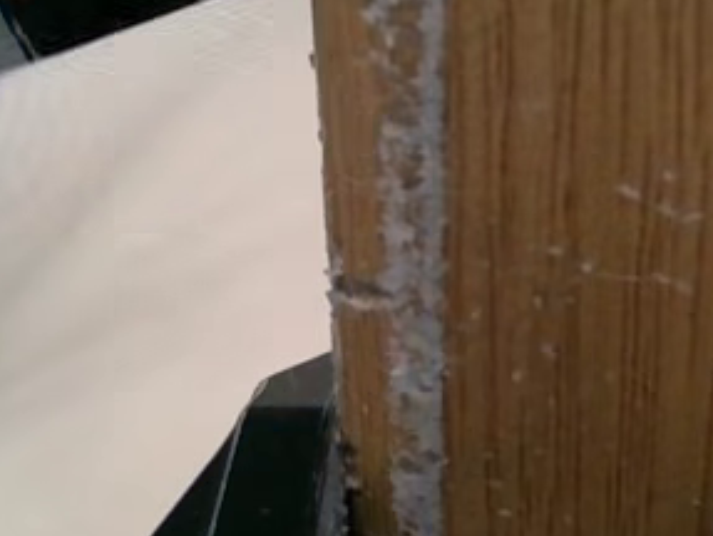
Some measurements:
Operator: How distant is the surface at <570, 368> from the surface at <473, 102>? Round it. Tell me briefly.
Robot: About 2cm, straight-line.
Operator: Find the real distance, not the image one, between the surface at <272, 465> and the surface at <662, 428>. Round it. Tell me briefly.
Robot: Looks like 3cm.
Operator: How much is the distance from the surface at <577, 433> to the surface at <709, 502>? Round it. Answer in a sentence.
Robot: That's roughly 1cm.
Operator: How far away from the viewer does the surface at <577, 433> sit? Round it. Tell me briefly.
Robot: Somewhere near 6cm.
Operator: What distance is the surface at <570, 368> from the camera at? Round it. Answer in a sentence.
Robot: I'd estimate 6cm.
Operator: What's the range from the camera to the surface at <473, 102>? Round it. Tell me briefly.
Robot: Somewhere near 6cm.
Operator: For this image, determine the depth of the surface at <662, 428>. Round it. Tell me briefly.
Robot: 6cm, roughly.
